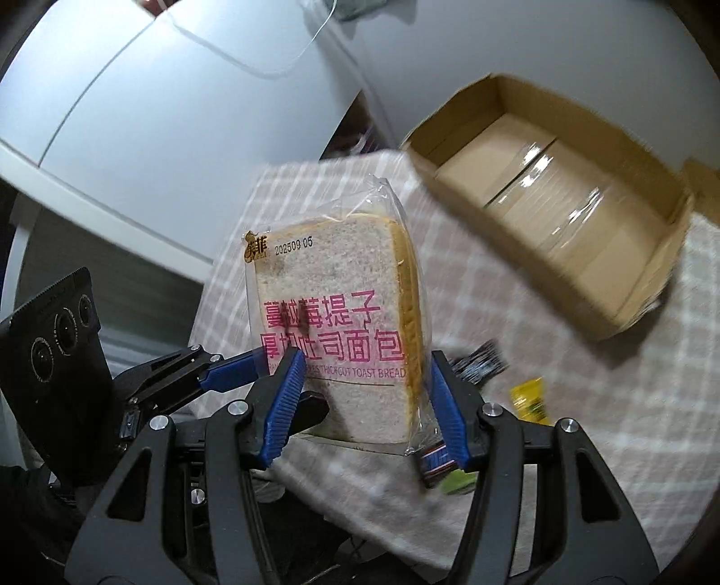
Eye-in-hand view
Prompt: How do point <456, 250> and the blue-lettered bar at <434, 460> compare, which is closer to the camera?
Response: blue-lettered bar at <434, 460>

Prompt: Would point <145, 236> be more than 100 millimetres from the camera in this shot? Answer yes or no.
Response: Yes

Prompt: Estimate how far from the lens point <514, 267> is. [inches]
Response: 8.6

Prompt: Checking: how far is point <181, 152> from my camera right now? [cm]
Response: 35.2

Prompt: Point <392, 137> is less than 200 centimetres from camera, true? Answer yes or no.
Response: Yes

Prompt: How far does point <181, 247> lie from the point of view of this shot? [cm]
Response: 40.3

